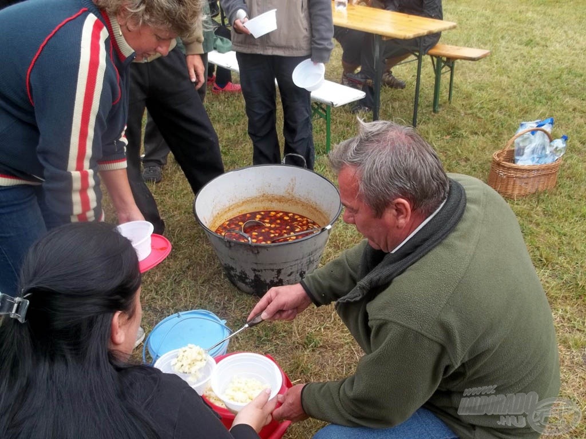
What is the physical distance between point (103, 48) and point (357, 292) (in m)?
1.12

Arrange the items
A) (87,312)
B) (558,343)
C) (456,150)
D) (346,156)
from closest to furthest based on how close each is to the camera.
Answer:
(87,312) < (346,156) < (558,343) < (456,150)

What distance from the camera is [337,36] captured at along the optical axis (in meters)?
5.98

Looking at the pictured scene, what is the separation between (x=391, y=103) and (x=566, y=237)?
275 centimetres

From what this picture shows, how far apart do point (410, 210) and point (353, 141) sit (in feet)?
0.93

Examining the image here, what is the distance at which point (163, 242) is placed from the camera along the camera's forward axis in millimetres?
2381

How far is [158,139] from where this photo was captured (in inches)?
167

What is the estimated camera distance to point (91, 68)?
1547 mm

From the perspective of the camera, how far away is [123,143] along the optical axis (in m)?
2.15

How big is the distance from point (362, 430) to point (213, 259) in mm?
1913

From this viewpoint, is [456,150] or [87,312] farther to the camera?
[456,150]

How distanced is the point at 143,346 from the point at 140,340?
22 cm

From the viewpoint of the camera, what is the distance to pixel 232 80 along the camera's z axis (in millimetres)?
6387

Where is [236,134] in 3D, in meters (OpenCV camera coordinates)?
(-0.56, -0.85, 4.93)

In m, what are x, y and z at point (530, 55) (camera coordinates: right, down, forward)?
(3.31, -2.29, 6.95)

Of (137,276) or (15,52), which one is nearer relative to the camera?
(137,276)

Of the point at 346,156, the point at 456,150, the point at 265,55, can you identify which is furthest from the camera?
the point at 456,150

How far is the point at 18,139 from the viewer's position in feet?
5.73

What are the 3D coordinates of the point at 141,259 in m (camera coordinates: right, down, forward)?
(-0.66, 0.17, 2.17)

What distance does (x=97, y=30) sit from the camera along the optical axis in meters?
1.59

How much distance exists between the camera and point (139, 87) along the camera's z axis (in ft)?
9.39

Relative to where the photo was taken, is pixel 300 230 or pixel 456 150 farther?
pixel 456 150

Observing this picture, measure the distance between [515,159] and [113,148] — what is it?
10.1 feet
